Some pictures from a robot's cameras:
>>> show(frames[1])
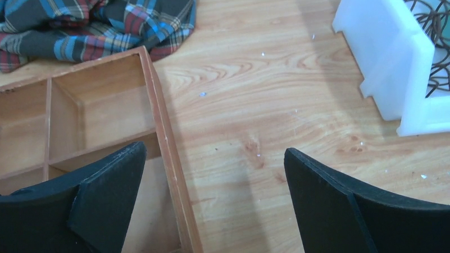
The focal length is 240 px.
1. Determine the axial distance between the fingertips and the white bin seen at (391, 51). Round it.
8 centimeters
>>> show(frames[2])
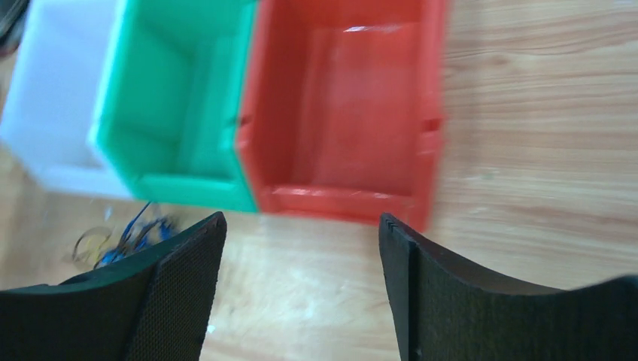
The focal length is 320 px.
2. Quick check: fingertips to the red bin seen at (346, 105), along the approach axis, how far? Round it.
14 centimeters
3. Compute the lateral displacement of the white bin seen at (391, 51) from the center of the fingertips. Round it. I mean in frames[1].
14 centimeters right
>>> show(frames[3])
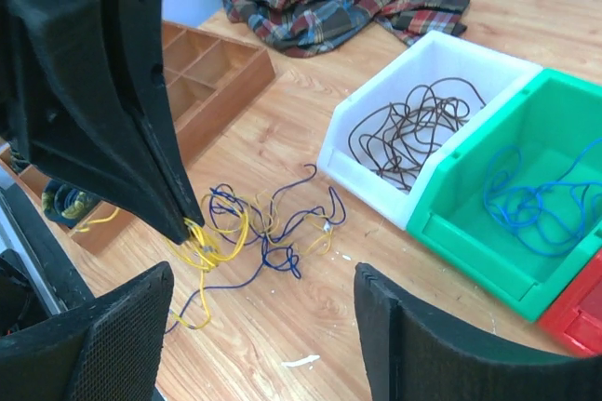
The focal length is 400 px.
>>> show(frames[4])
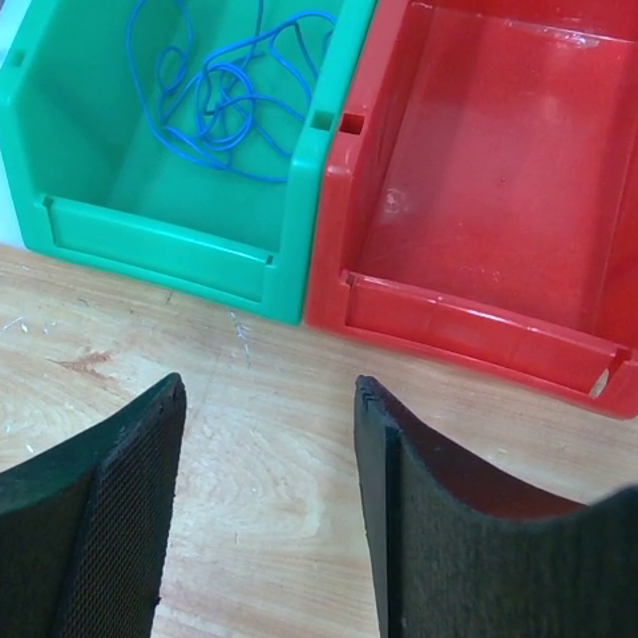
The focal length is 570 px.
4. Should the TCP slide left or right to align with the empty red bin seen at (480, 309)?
right
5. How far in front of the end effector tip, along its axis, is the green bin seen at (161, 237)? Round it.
8 centimeters
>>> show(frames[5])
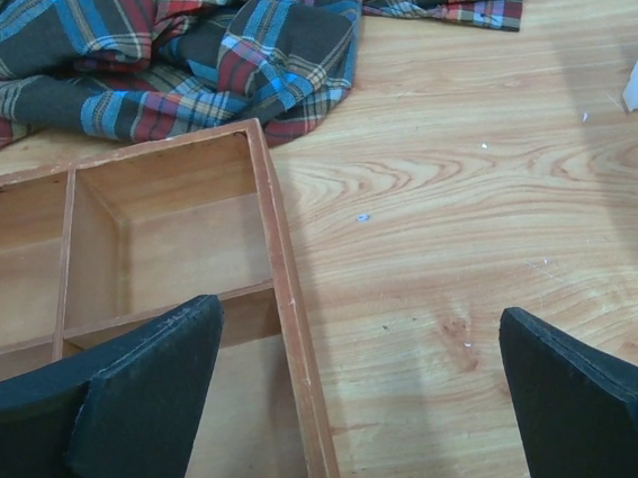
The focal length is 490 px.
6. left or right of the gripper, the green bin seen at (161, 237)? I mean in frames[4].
left
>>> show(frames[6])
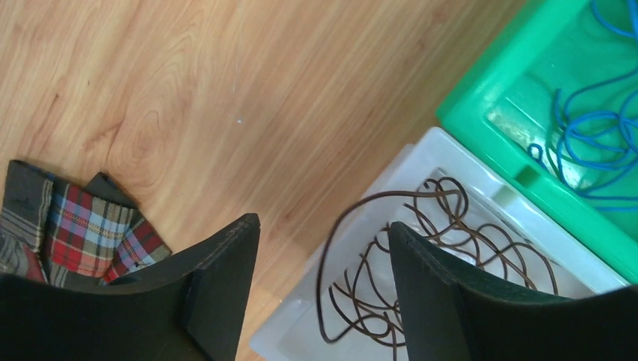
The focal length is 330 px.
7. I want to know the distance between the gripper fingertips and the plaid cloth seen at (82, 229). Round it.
17 centimeters
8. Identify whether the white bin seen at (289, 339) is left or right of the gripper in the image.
left
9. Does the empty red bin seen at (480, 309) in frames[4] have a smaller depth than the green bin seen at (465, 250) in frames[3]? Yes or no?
yes
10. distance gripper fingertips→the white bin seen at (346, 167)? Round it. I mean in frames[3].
27 centimeters
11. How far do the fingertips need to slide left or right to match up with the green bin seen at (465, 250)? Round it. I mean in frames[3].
15 centimeters right
